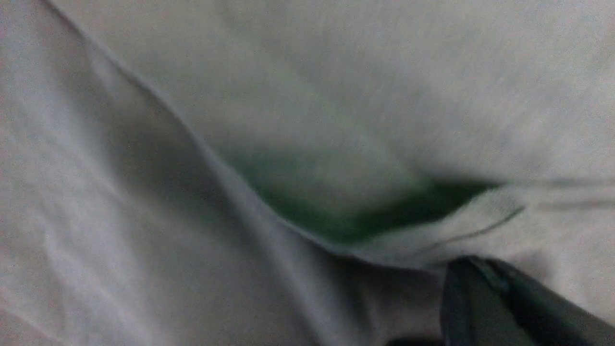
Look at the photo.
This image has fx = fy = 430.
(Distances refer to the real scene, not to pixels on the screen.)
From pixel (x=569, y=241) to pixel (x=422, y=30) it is 78 mm.
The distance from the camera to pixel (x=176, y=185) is 142 mm.
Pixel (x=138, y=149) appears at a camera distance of 141 mm.
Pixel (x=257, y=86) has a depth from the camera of 134 mm.
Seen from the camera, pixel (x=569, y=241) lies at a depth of 134 mm.
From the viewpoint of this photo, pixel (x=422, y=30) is 132 mm away.
